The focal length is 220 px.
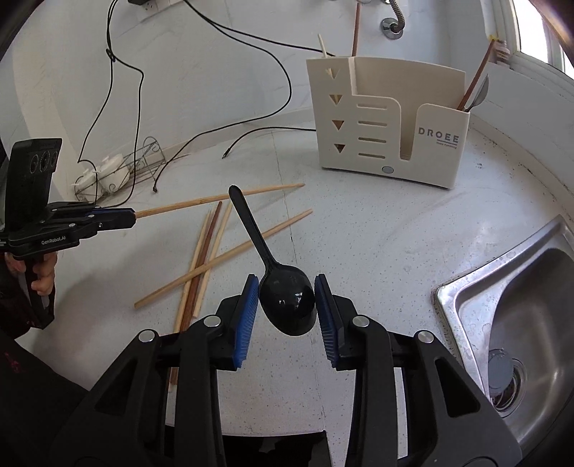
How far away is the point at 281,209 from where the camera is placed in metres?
0.282

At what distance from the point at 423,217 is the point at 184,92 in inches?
21.34

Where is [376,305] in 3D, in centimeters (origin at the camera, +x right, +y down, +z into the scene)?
(7.9, 6.7, 17.0)

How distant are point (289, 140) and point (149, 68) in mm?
395

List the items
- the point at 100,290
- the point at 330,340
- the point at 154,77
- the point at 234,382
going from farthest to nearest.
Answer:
the point at 154,77 → the point at 100,290 → the point at 234,382 → the point at 330,340

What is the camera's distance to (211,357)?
2.54 inches

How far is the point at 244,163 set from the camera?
40.1 cm

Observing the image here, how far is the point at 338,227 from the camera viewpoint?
0.242m

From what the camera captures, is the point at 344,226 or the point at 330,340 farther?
the point at 344,226

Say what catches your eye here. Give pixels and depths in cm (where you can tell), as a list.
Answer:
- black plastic spoon (287, 302): 11.2 cm
- steel sink (520, 305)
- wire rack (144, 162)

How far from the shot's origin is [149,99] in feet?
1.324

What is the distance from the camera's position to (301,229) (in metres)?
0.251

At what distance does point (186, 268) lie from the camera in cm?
24.0

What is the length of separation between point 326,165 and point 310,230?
128mm

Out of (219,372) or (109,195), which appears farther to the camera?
(109,195)

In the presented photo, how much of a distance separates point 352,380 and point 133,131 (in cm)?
67.1

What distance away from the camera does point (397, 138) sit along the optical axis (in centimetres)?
23.9

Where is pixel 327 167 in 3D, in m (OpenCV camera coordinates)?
(0.064, -0.090, 0.324)
